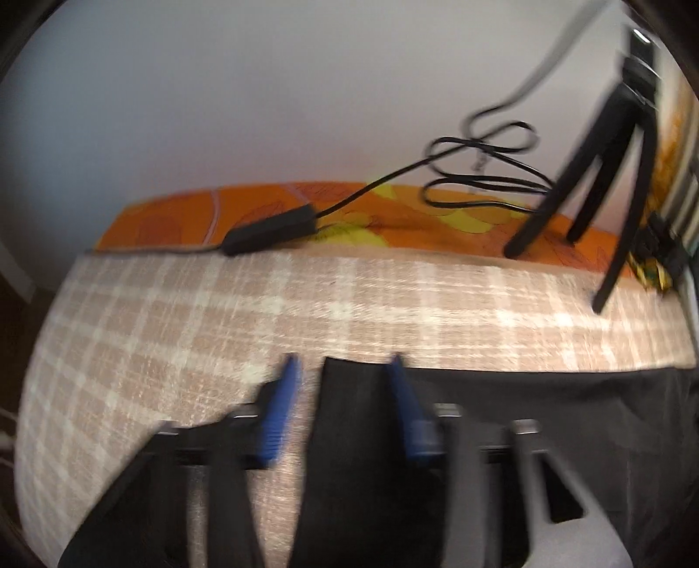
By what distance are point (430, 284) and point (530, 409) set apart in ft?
0.297

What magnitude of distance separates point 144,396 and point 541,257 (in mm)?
277

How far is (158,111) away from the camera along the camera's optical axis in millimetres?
158

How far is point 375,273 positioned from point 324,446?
9.6cm

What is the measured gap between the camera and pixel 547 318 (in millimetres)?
131

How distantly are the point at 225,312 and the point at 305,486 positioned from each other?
0.330ft

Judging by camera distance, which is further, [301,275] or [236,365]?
[301,275]

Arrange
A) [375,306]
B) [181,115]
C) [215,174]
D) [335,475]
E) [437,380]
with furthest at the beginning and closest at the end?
1. [215,174]
2. [181,115]
3. [375,306]
4. [437,380]
5. [335,475]

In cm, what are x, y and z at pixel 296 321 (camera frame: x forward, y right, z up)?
(13.6, -2.6, -1.6)

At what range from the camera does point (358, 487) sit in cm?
8.9

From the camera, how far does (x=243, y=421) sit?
0.071 m

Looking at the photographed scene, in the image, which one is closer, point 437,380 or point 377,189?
point 437,380

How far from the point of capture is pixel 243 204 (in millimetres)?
211

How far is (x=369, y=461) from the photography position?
0.096 metres

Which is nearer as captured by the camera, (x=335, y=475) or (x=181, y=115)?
(x=335, y=475)

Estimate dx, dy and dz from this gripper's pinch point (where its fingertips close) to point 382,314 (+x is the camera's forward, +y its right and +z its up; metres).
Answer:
(0.007, 0.018, 0.022)

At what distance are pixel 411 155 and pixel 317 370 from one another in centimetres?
19.1

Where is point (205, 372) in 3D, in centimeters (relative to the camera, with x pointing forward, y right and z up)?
(12.0, -7.3, -4.2)

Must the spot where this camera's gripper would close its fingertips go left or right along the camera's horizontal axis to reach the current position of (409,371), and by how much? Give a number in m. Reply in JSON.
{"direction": "right", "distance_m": 0.026}

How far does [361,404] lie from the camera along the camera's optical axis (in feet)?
0.362

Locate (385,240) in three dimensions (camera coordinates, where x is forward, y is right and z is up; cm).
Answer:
(17.6, 2.5, 3.3)

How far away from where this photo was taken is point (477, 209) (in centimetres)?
20.1

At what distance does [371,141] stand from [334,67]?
73 mm

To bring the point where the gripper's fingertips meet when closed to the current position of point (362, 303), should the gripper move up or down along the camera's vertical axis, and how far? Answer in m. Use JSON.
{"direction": "up", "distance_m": 0.027}

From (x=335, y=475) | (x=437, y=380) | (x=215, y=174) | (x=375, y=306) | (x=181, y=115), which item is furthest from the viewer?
(x=215, y=174)

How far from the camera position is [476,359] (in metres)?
0.120

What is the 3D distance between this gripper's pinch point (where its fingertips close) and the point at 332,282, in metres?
0.044
